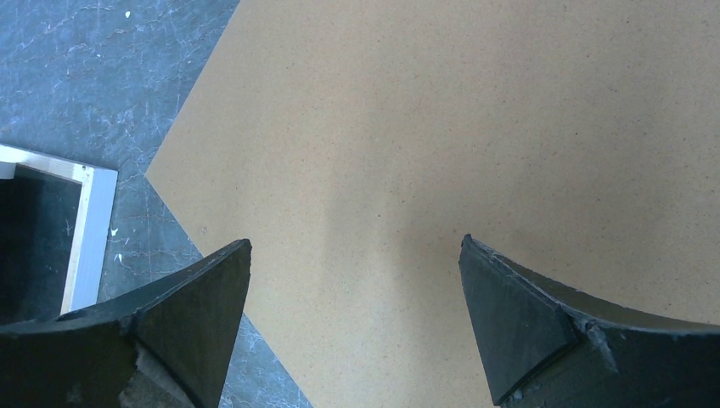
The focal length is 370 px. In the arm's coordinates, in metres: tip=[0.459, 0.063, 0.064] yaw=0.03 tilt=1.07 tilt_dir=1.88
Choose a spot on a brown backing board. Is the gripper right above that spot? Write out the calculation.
Brown backing board: at (393, 125)
Where the gripper would land: (400, 246)
Offset right in the picture ≈ -0.003 m
Offset up in the picture ≈ 0.066 m
Picture right, in the arm's axes = (cos(yaw), sin(yaw)) = (cos(0.03), sin(0.03)) = (1.000, 0.030)
Picture up, in the arm's axes = (-sin(yaw), cos(yaw)) = (-0.030, 1.000)
Move = offset right × picture right + offset up × picture up = -0.003 × (1.000, 0.030) + 0.066 × (-0.030, 1.000) = (-0.005, 0.066) m
New position = tip + move = (0.459, 0.063) + (-0.005, 0.066) = (0.454, 0.129) m
Length of the move = √((-0.005)² + 0.066²) = 0.066 m
Lined up (within 0.02 m)? 0.066 ≥ 0.02, so no
